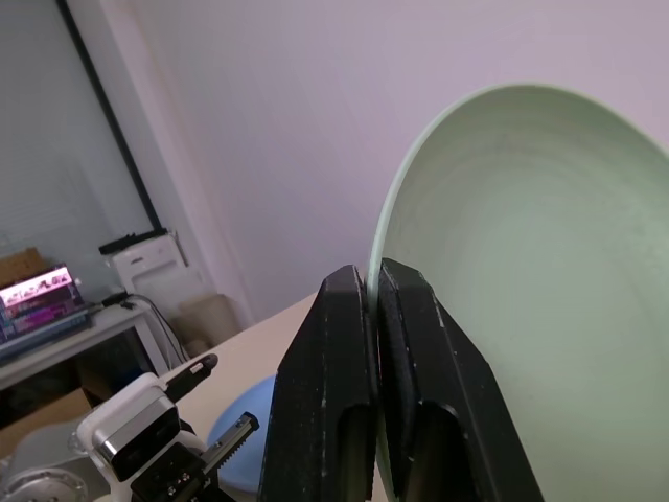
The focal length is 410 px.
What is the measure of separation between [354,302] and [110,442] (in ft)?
0.66

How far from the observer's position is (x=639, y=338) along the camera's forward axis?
0.15 metres

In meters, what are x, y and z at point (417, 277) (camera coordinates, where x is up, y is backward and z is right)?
(-0.006, -0.082, 0.018)

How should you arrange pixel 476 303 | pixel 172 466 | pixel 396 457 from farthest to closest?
pixel 172 466
pixel 476 303
pixel 396 457

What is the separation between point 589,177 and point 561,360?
0.07 m

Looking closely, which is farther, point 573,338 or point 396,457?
point 573,338

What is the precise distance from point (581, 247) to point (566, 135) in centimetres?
4.3

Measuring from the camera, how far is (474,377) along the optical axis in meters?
0.06

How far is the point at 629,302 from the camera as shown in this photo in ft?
0.52

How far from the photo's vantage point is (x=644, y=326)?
155 mm

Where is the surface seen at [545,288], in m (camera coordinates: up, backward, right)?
(-0.014, -0.146, 0.077)

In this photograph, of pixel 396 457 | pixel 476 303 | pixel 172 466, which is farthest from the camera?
pixel 172 466

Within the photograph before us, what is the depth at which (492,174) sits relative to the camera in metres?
0.14

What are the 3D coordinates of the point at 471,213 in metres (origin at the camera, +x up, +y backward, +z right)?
(0.012, -0.136, 0.047)

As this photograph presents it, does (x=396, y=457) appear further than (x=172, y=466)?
No

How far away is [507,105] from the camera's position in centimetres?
13.7

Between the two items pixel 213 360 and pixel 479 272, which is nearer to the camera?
pixel 479 272

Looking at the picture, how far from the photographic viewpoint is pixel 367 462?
0.202 feet

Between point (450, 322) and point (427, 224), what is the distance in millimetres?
57

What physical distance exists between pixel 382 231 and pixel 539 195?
8.9 centimetres

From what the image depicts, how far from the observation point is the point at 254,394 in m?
0.50

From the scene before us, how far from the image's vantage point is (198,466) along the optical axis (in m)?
0.25

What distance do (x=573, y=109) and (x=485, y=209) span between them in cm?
5.3
